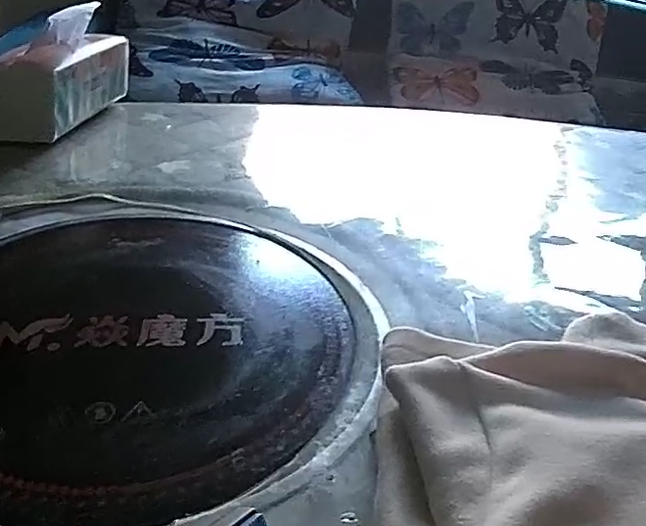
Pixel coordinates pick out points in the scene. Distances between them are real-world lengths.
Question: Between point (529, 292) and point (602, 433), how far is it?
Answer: 143 millimetres

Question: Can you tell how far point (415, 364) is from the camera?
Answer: 250 millimetres

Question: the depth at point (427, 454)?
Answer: 217 millimetres

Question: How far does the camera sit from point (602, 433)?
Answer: 222 millimetres

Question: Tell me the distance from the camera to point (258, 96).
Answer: 1638 millimetres

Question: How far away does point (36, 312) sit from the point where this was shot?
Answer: 319 millimetres

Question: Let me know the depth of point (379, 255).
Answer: 384 millimetres

